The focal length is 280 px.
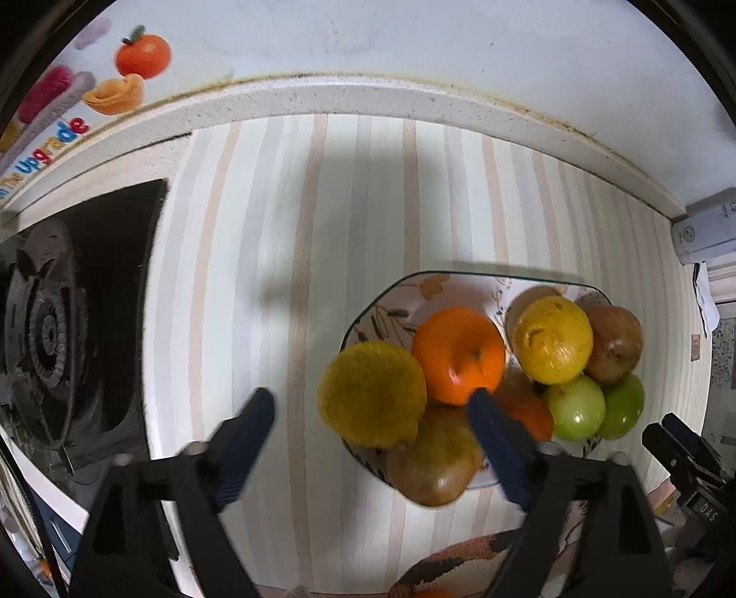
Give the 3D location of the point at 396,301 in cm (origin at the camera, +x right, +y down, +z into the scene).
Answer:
(1.7, -0.8, 18.2)

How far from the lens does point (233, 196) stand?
7.91 inches

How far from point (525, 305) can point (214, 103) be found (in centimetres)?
32.2

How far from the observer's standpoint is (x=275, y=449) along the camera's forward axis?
188mm

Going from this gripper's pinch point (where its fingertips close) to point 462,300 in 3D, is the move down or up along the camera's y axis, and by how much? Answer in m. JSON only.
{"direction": "up", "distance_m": 0.044}

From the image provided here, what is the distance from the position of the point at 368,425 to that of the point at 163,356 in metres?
0.181

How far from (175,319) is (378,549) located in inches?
10.33

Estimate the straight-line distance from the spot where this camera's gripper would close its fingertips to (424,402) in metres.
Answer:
0.030

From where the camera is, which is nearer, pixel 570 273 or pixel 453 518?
pixel 453 518

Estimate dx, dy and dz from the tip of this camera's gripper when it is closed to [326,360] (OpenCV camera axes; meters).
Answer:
(-0.031, -0.001, 0.066)

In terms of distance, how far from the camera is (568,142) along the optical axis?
7.98 inches

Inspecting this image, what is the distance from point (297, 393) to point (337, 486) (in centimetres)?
8.1

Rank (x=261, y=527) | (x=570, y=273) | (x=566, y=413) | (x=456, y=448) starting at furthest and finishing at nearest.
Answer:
1. (x=570, y=273)
2. (x=261, y=527)
3. (x=566, y=413)
4. (x=456, y=448)

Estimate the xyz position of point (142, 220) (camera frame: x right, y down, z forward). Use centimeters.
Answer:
(-21.4, -8.7, 19.0)

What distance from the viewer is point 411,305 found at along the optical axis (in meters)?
0.189

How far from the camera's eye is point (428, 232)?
0.211m

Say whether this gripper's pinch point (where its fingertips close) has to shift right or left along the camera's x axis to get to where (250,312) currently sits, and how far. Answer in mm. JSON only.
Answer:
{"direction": "left", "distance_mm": 88}

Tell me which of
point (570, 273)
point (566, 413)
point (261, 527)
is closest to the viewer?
point (566, 413)

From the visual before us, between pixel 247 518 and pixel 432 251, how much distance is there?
27.3 centimetres

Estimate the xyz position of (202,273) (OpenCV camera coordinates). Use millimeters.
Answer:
(-133, -31, 194)

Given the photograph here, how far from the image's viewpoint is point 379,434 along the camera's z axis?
12.2 centimetres

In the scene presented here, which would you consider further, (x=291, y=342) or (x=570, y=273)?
(x=570, y=273)

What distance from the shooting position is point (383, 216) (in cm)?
20.9

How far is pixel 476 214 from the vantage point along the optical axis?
8.51 inches

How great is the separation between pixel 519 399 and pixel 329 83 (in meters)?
0.283

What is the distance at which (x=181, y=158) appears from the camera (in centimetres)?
20.0

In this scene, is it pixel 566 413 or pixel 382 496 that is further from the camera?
pixel 382 496
